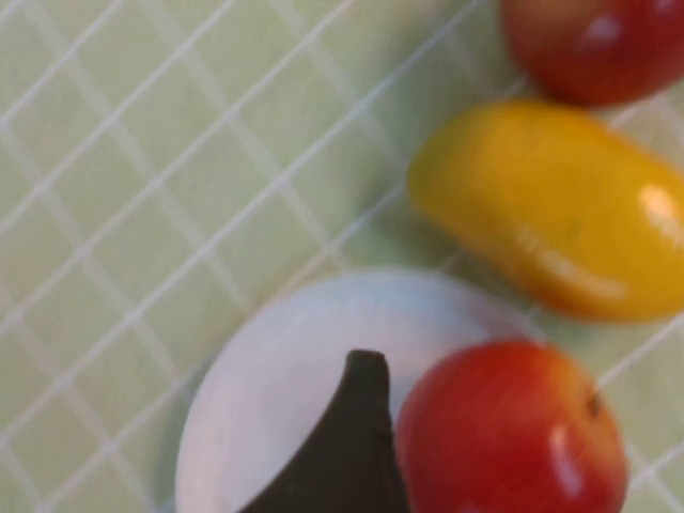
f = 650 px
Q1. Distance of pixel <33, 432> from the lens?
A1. In this image, the depth of pixel <33, 432> is roughly 33.6 centimeters.

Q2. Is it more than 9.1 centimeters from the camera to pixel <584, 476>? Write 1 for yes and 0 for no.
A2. 1

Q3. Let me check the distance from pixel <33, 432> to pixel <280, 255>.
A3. The actual distance between pixel <33, 432> and pixel <280, 255> is close to 16.0 centimeters.

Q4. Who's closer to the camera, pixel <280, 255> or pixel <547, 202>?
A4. In the depth comparison of pixel <280, 255> and pixel <547, 202>, the closer one is pixel <547, 202>.

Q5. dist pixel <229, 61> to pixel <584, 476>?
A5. Pixel <584, 476> lies at a distance from pixel <229, 61> of about 23.5 centimeters.

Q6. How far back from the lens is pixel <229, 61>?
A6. Pixel <229, 61> sits 31.1 centimeters from the camera.

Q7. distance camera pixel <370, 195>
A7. The camera is separated from pixel <370, 195> by 29.9 centimeters.

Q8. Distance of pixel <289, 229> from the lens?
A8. From the viewpoint of this photo, pixel <289, 229> is 30.7 centimeters away.

